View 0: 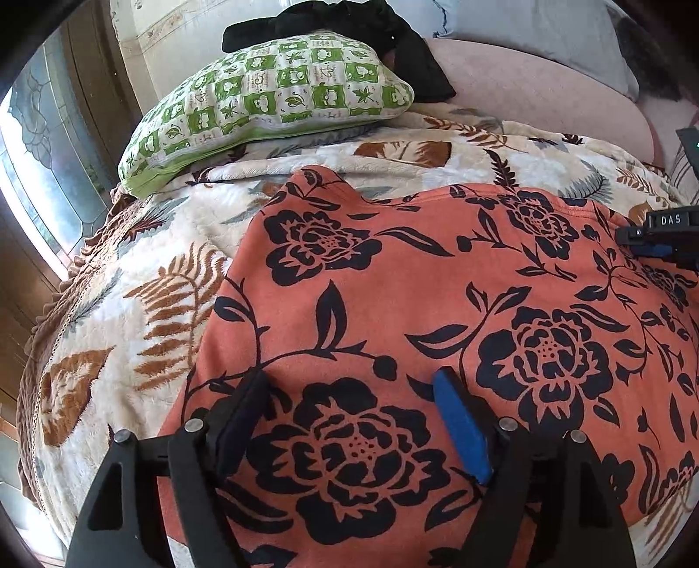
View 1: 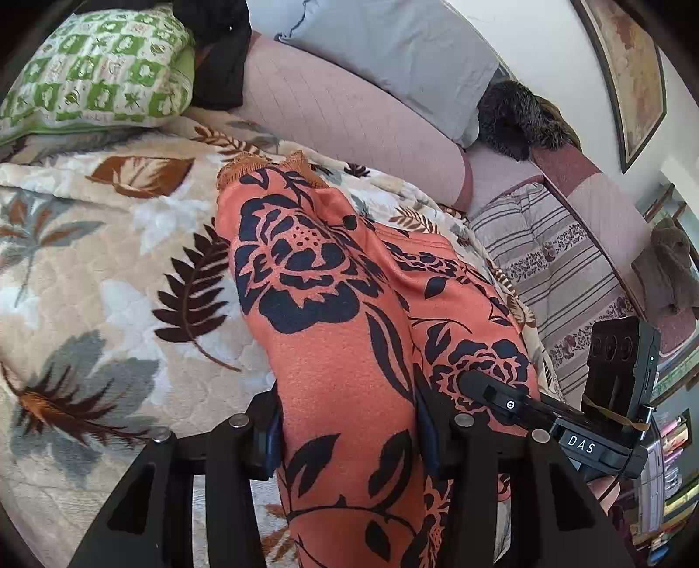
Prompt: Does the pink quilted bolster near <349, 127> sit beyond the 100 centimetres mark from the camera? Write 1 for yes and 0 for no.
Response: 0

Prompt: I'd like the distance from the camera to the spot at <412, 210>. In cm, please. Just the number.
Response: 57.2

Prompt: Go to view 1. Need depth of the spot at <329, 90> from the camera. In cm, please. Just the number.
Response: 39.4

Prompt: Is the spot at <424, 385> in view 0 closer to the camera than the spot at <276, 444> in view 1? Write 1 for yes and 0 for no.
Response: 0

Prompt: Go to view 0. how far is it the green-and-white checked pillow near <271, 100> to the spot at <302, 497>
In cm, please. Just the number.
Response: 41.4

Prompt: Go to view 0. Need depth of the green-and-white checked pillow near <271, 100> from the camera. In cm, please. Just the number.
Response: 28.4

